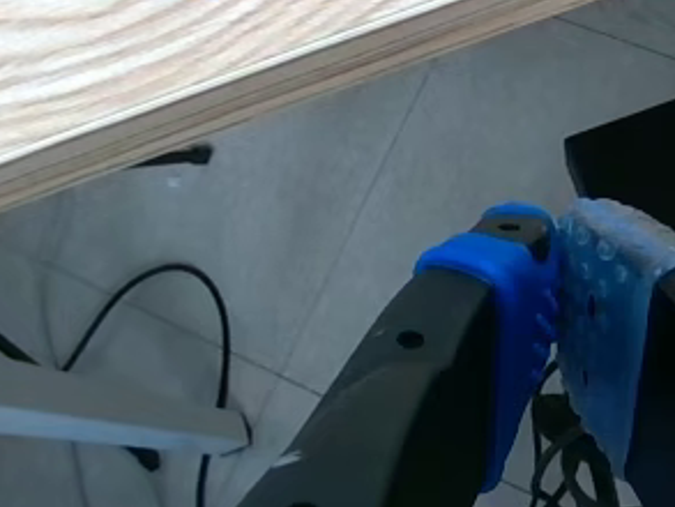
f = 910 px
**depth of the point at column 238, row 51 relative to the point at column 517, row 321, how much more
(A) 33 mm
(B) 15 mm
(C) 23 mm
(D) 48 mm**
D

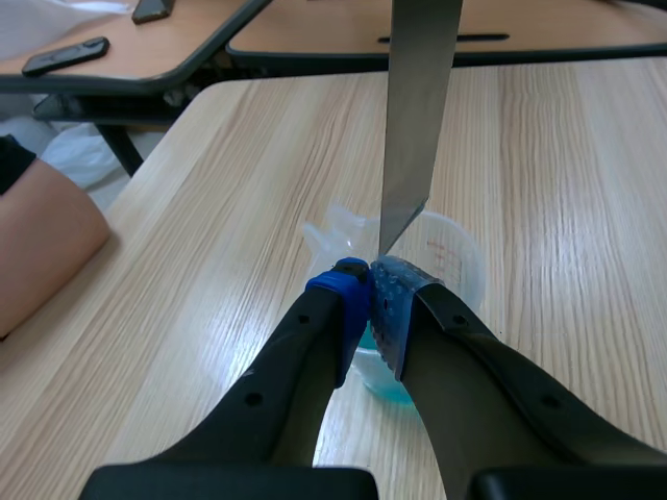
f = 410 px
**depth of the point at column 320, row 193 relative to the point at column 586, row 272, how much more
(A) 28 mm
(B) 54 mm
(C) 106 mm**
C

